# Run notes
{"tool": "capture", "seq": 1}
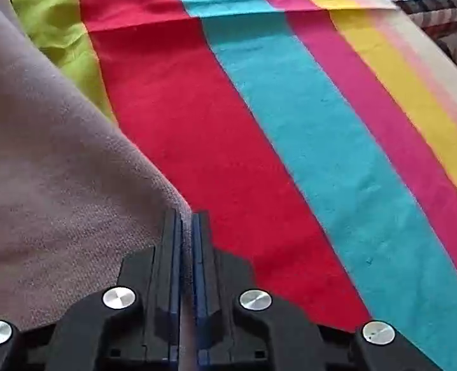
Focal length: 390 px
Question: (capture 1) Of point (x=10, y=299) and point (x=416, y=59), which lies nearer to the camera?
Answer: Point (x=10, y=299)

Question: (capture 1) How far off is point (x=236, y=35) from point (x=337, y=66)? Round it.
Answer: 7 centimetres

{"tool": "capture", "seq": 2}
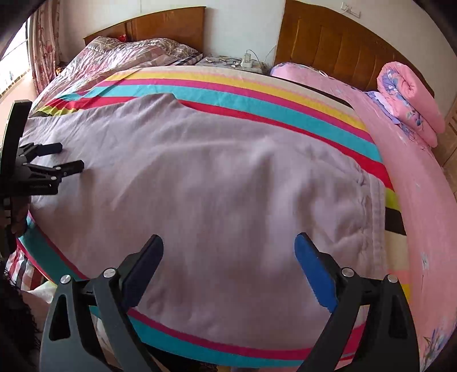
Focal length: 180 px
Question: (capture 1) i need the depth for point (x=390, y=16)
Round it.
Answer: 30 centimetres

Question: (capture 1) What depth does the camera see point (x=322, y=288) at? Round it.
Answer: 16 centimetres

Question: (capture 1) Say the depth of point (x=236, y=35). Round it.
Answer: 23 centimetres

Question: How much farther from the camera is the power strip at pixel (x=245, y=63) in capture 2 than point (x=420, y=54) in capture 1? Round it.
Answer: 77 centimetres

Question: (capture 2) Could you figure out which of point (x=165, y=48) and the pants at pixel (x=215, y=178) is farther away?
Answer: Point (x=165, y=48)

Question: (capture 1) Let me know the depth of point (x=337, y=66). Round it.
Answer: 24 centimetres

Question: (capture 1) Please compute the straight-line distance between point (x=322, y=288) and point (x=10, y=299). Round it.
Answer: 12 centimetres

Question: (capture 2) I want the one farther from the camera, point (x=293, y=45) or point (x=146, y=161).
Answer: Point (x=293, y=45)

